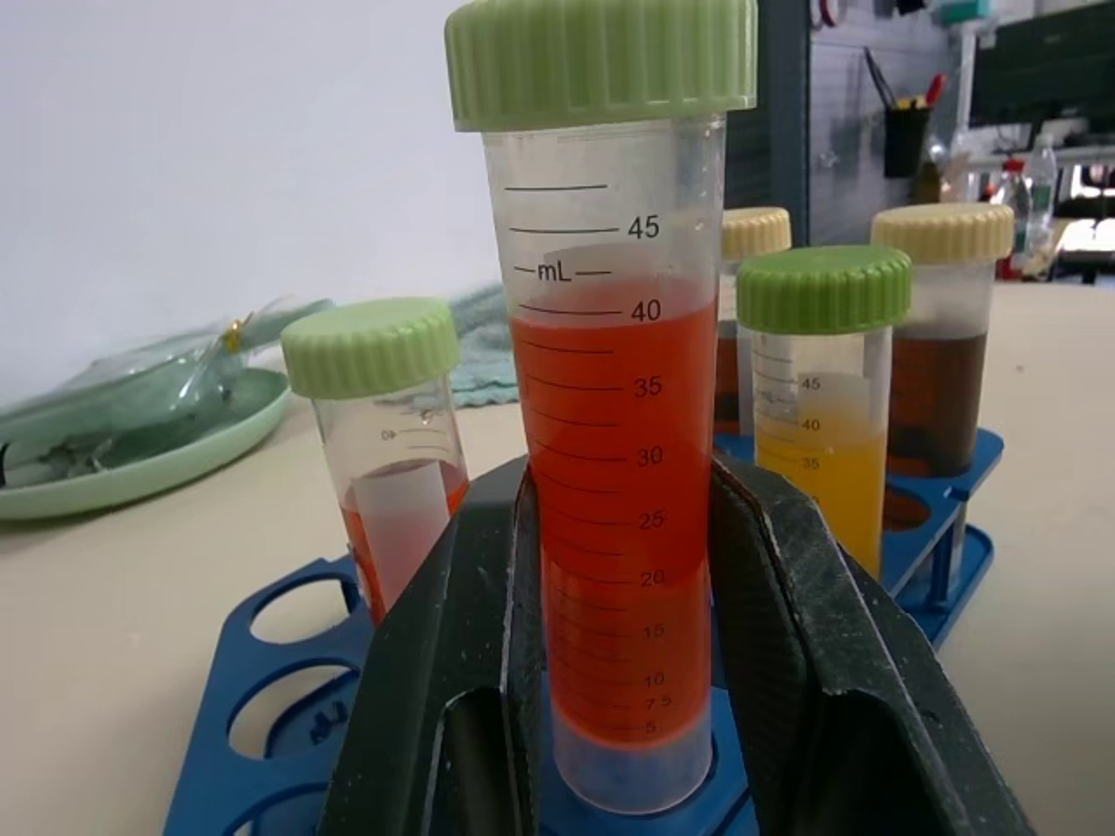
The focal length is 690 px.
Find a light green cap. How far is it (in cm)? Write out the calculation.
Location: (366, 349)
Opposite edges: (287, 365), (453, 332)
Size in pixels = sqrt((453 - 287)**2 + (365 - 332)**2) = 169 px
True size ~ 3.3 cm
Depth = focal length * true size / size in pixels = 690 * 3.3 / 169 = 13.5 cm
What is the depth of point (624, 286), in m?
0.076
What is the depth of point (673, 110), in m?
0.068
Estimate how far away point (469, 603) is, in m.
0.066
